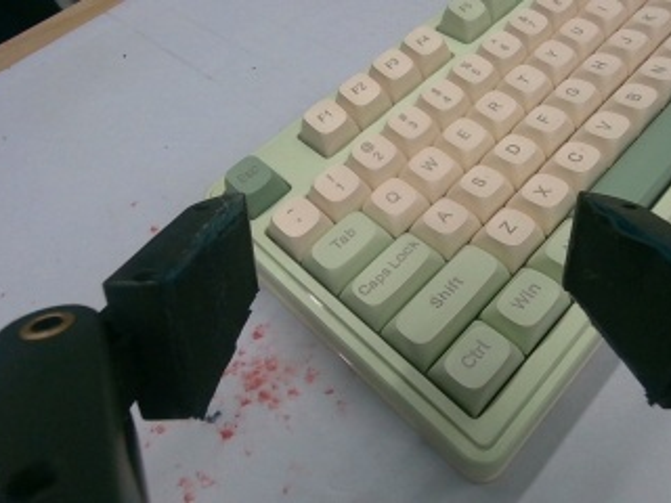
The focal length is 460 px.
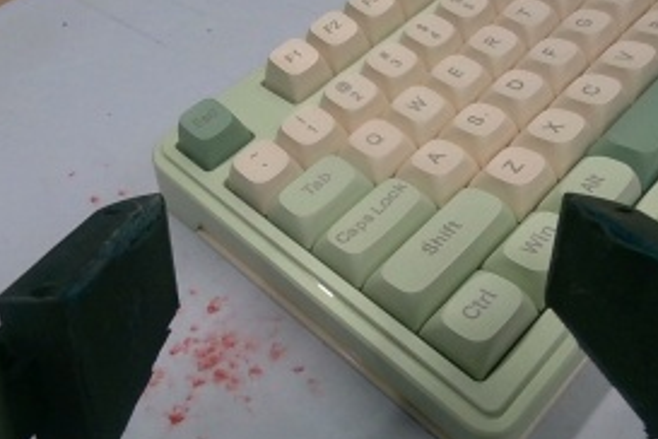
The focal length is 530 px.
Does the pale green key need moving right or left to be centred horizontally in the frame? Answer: left
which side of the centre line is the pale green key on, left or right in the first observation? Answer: right
